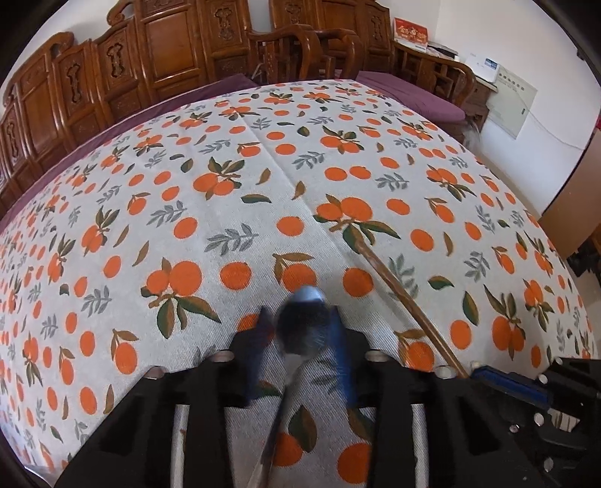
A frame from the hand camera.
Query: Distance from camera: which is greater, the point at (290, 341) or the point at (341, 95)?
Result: the point at (341, 95)
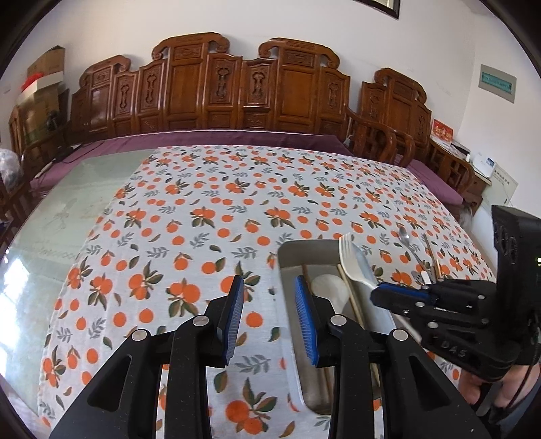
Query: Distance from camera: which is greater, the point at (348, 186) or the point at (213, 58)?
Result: the point at (213, 58)
